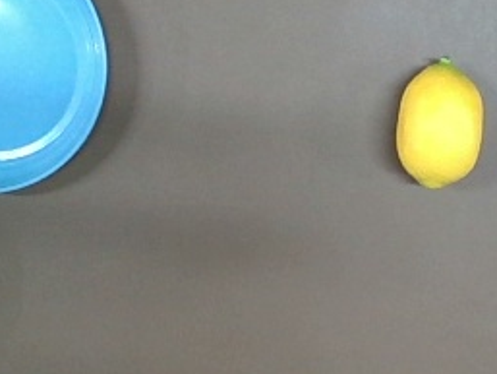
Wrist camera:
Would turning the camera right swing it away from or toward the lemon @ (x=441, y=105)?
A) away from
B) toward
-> B
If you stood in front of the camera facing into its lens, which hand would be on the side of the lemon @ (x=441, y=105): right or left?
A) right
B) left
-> B
